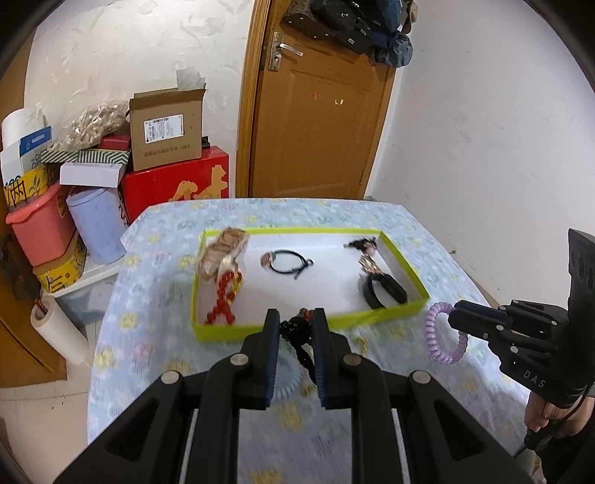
1. Would you say the surface at x=325, y=388 or the surface at x=251, y=266 is farther from the camera? Reply in plain English.
Probably the surface at x=251, y=266.
2. Would you say the surface at x=212, y=250 or the surface at x=106, y=275 is farther from the camera? Reply in plain English.
Probably the surface at x=106, y=275.
3. Would you say the surface at x=443, y=128 or the shallow lime-green-rimmed white tray located at x=310, y=295 is farther from the camera? Reply in plain English.
Probably the surface at x=443, y=128.
4. How far does the surface at x=471, y=196 lie from the point of view of this shot? (Unit: centimetres) Reply in plain English.
Roughly 92.7 centimeters from the viewpoint.
5. Estimate depth: the surface at x=332, y=104. (Unit: centimetres) Reply in plain English.
I'd estimate 95.3 centimeters.
